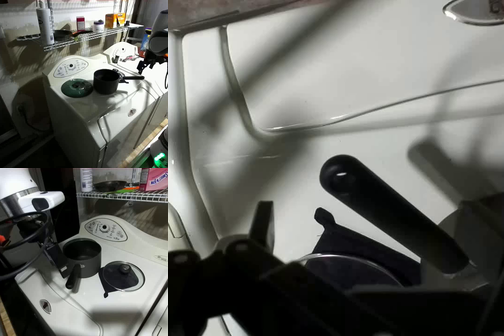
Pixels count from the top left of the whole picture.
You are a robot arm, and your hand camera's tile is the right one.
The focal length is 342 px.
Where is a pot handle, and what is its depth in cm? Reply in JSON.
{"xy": [388, 212], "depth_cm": 22.4}
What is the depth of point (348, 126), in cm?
34.9
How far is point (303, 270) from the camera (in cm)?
9.5
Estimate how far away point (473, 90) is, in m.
0.31
